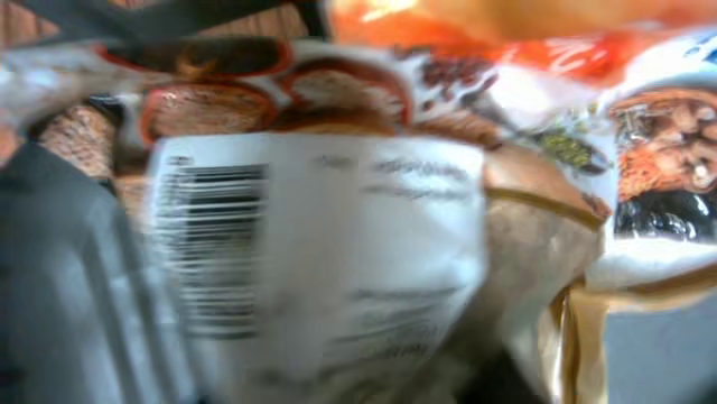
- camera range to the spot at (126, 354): 11 centimetres.
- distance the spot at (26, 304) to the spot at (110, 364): 3 centimetres.
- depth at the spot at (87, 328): 11 centimetres.
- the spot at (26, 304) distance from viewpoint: 10 centimetres.
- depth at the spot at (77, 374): 11 centimetres.
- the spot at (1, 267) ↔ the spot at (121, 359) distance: 4 centimetres.
